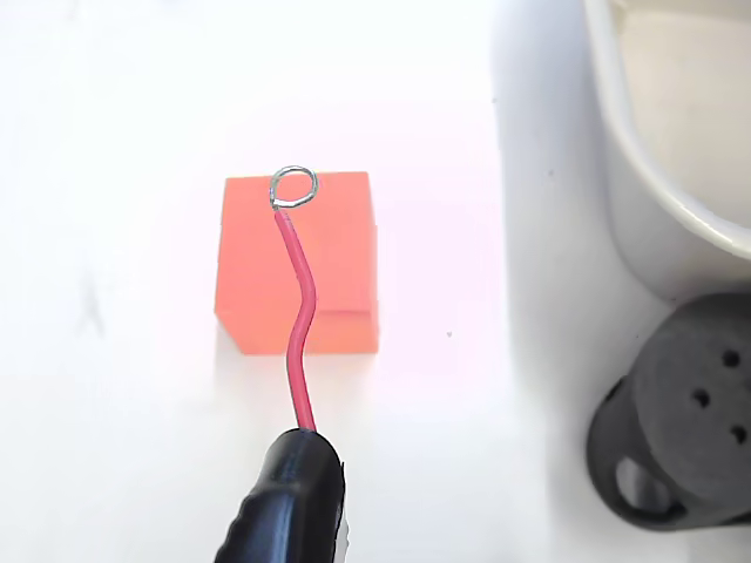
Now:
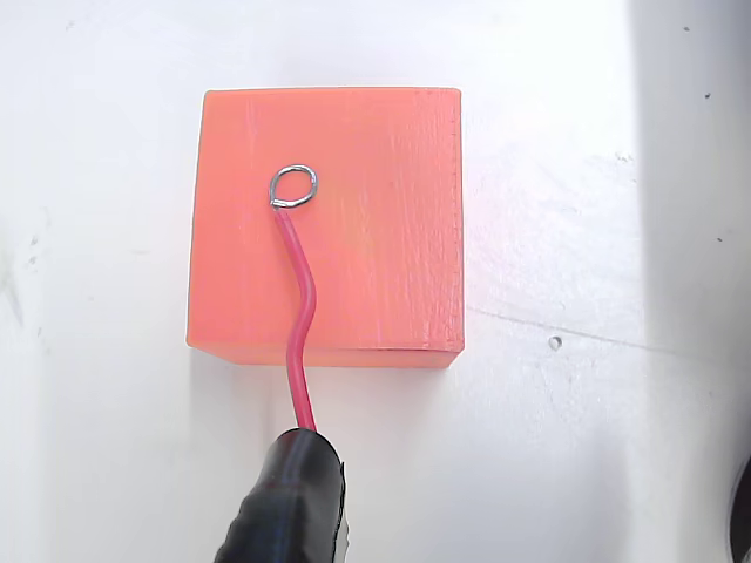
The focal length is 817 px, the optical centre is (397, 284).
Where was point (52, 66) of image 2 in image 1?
[130, 189]
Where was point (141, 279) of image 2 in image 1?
[189, 315]
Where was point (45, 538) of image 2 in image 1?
[116, 476]
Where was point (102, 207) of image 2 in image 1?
[165, 273]
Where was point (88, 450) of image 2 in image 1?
[151, 418]
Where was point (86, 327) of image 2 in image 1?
[153, 344]
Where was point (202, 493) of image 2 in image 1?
[223, 440]
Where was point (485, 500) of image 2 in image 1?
[400, 442]
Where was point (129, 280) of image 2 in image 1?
[182, 316]
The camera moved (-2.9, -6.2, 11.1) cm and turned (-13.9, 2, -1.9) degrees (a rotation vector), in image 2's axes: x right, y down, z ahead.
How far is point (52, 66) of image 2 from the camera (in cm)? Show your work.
Match in image 1: (130, 189)
Lens distortion: too large to triangulate
Depth ≈ 18.8 cm
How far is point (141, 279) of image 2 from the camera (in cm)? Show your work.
Match in image 1: (189, 315)
Lens distortion: too large to triangulate
Depth ≈ 18.0 cm
